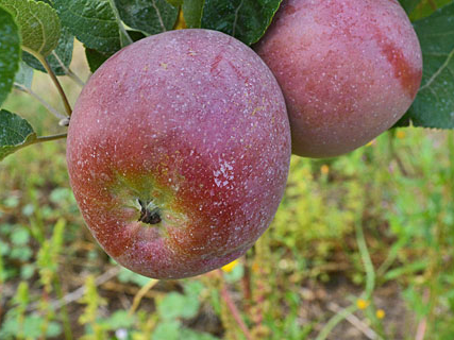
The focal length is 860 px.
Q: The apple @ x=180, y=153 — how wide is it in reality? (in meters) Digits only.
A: 0.080
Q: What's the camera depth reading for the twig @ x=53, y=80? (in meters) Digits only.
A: 0.308
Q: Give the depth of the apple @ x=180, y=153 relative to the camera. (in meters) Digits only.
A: 0.264
